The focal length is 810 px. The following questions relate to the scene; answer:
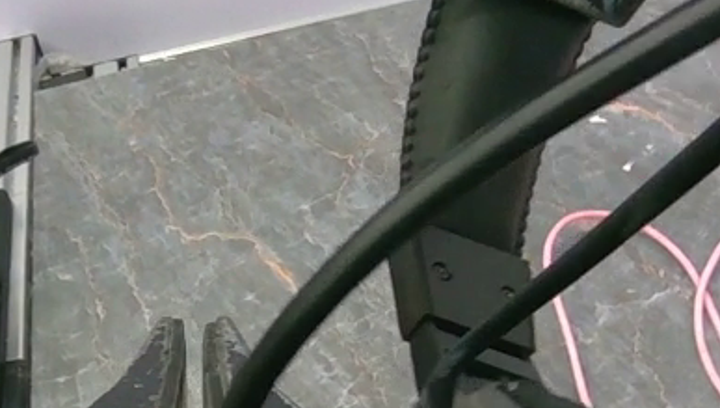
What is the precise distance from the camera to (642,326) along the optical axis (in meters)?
0.45

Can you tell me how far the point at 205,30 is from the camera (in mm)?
737

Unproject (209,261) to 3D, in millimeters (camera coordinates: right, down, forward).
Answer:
(-93, 35, 487)

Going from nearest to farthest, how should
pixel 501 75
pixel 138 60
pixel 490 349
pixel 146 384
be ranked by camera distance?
1. pixel 146 384
2. pixel 490 349
3. pixel 501 75
4. pixel 138 60

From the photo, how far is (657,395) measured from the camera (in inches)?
16.44

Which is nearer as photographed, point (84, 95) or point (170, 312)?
point (170, 312)

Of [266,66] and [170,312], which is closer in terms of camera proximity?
[170,312]

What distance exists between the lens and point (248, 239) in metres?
0.50

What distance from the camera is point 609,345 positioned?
43.9 centimetres

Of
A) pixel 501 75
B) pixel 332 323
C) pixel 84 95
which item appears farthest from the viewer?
pixel 84 95

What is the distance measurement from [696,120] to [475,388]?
18.08 inches

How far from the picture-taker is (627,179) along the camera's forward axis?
1.720ft

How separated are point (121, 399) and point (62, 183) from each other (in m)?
0.49

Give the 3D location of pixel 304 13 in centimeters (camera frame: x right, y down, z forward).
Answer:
(-5.4, -17.5, 75.4)

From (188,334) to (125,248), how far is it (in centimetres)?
8.5

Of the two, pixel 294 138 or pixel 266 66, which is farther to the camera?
pixel 266 66

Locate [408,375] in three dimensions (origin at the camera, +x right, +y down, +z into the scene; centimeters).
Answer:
(2.3, 8.9, 42.7)

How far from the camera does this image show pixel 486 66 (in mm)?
180

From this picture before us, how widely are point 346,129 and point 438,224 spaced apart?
40.1 cm

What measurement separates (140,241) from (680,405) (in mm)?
311

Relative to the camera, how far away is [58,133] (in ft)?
1.92

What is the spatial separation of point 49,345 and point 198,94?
243 millimetres

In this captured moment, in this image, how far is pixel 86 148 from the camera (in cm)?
57.1
